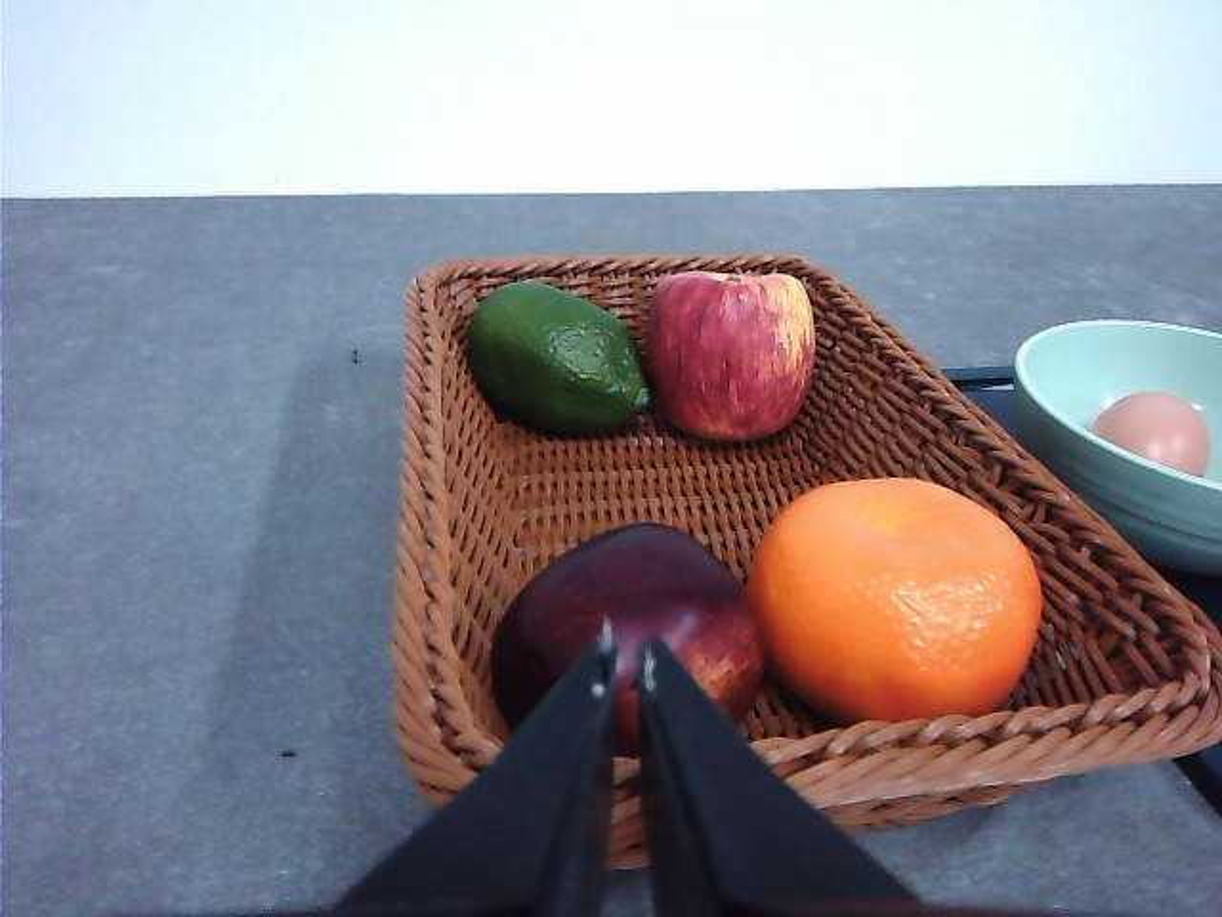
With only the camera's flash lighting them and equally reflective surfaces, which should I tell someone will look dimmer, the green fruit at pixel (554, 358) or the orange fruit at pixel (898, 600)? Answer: the green fruit
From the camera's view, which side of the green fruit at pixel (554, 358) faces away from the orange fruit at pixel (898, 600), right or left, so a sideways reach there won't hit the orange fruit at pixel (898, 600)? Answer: left
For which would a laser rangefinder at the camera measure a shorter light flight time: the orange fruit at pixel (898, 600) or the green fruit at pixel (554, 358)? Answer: the orange fruit
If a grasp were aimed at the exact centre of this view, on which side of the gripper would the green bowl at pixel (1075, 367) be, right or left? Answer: right
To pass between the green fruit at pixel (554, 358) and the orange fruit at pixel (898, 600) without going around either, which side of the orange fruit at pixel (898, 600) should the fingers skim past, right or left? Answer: left
